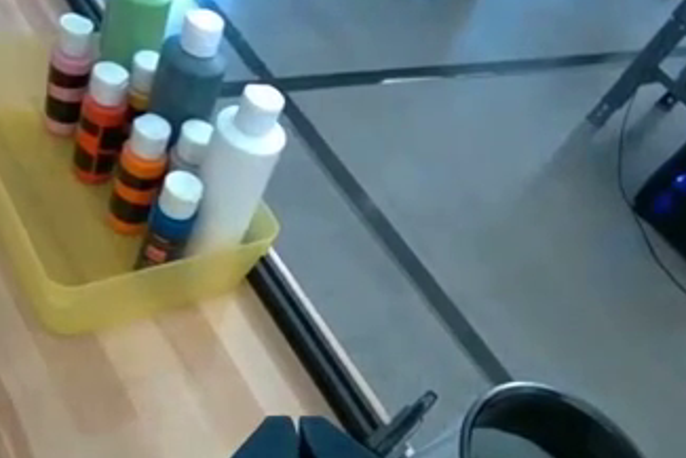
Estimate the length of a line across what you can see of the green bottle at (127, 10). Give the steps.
Actual span: about 4.7 cm
Edges: (106, 7), (167, 17)
Span in pixels = sqrt((167 - 106)^2 + (17 - 7)^2) = 62 px
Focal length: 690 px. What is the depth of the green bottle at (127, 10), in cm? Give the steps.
Depth = focal length * actual span / span in pixels = 690 * 4.7 / 62 = 52.3 cm
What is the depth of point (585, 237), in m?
2.321
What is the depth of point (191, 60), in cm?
48.4
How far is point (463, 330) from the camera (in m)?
1.873
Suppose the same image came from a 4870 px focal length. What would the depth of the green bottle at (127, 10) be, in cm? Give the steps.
Depth = focal length * actual span / span in pixels = 4870 * 4.7 / 62 = 369.2 cm
